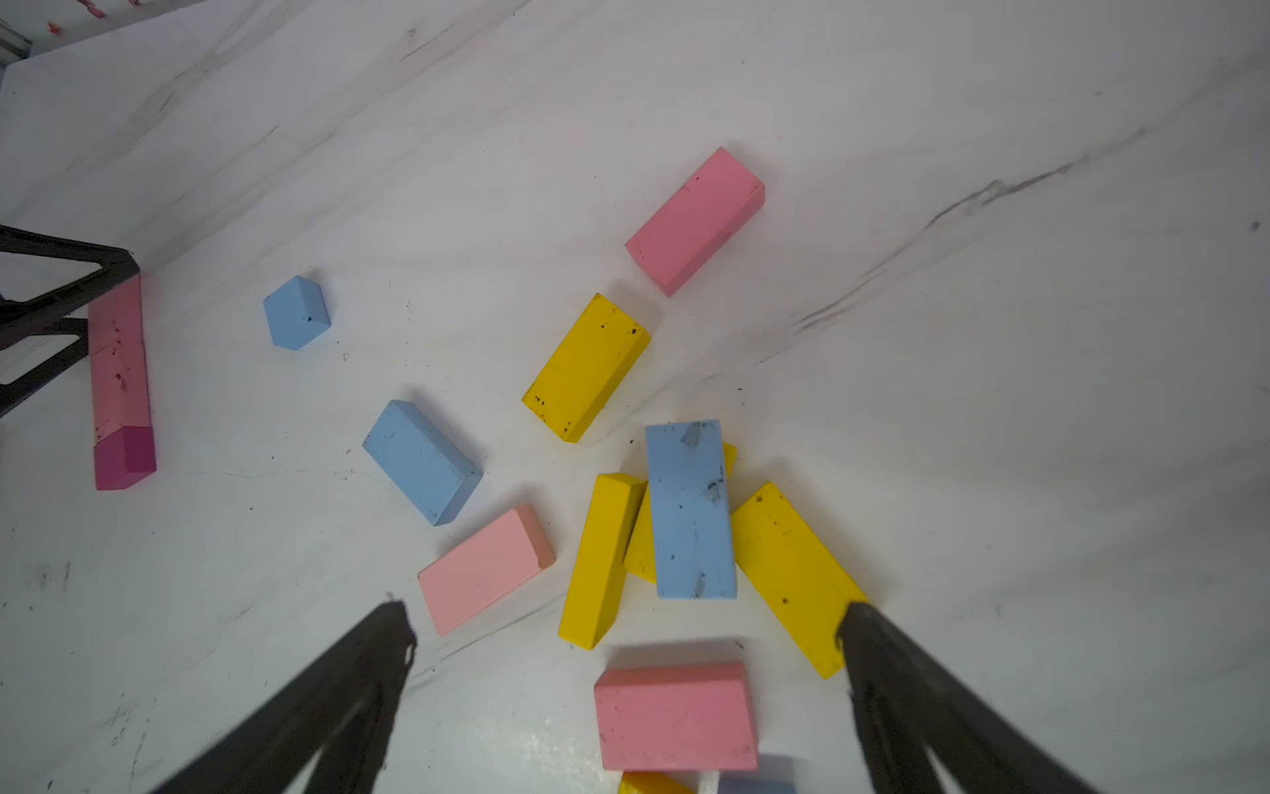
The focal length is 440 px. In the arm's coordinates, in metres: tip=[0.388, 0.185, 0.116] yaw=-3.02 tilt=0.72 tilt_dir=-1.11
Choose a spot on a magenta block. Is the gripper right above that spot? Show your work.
Magenta block: pixel (124, 456)
Where the gripper would land: (677, 570)
Gap right in the picture ≈ -0.354 m
Gap up in the picture ≈ 0.039 m
Picture right, in the arm's axes = (cos(yaw), sin(yaw)) = (cos(-3.02), sin(-3.02)) = (-0.993, -0.121)
Picture up, in the arm's axes = (-sin(yaw), cos(yaw)) = (0.121, -0.993)
Move = gap right × picture right + gap up × picture up = -0.354 × (-0.993, -0.121) + 0.039 × (0.121, -0.993) = (0.356, 0.004) m
New position = tip + move = (0.388, 0.185) + (0.356, 0.004) = (0.744, 0.189) m
Distance to move = √(0.356² + 0.004²) = 0.356 m
Lined up (within 0.02 m)? 0.356 ≥ 0.02, so no
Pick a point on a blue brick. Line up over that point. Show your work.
Blue brick: pixel (690, 509)
Where the gripper would land: (677, 570)
Gap right in the picture ≈ 0.006 m
Gap up in the picture ≈ 0.020 m
Picture right, in the arm's axes = (cos(yaw), sin(yaw)) = (cos(-3.02), sin(-3.02)) = (-0.993, -0.121)
Picture up, in the arm's axes = (-sin(yaw), cos(yaw)) = (0.121, -0.993)
Move = gap right × picture right + gap up × picture up = 0.006 × (-0.993, -0.121) + 0.020 × (0.121, -0.993) = (-0.004, -0.021) m
New position = tip + move = (0.388, 0.185) + (-0.004, -0.021) = (0.384, 0.164) m
Distance to move = √((-0.004)² + (-0.021)²) = 0.021 m
Lined up already (within 0.02 m)? 0.021 ≥ 0.02, so no
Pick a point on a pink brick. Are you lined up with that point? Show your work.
Pink brick: pixel (678, 715)
Where the gripper would land: (677, 570)
Gap right in the picture ≈ -0.003 m
Gap up in the picture ≈ -0.052 m
Picture right, in the arm's axes = (cos(yaw), sin(yaw)) = (cos(-3.02), sin(-3.02)) = (-0.993, -0.121)
Picture up, in the arm's axes = (-sin(yaw), cos(yaw)) = (0.121, -0.993)
Move = gap right × picture right + gap up × picture up = -0.003 × (-0.993, -0.121) + (-0.052) × (0.121, -0.993) = (-0.003, 0.052) m
New position = tip + move = (0.388, 0.185) + (-0.003, 0.052) = (0.385, 0.237) m
Distance to move = √((-0.003)² + 0.052²) = 0.052 m
Lined up (within 0.02 m)? 0.052 ≥ 0.02, so no
